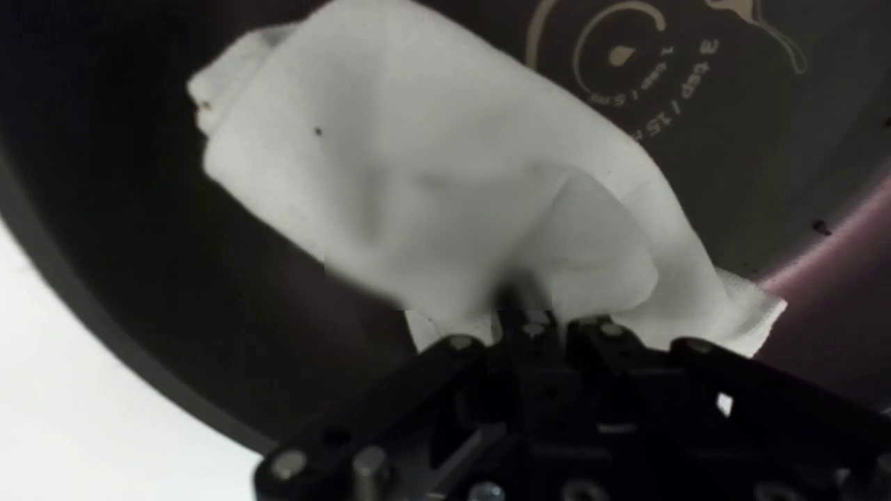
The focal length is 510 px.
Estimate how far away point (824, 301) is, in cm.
20.4
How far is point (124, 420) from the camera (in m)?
0.231
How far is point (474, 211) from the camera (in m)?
0.149
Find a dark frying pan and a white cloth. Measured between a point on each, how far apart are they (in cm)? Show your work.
Dark frying pan: at (743, 84), depth ≈ 16.9 cm
White cloth: at (428, 165), depth ≈ 14.6 cm
Gap in the image plane ≈ 10.8 cm
Depth gap = 16.9 - 14.6 = 2.3 cm
Straight-line distance = √(gap in the image plane² + depth gap²) = √(10.8² + 2.3²) = 11.0 cm
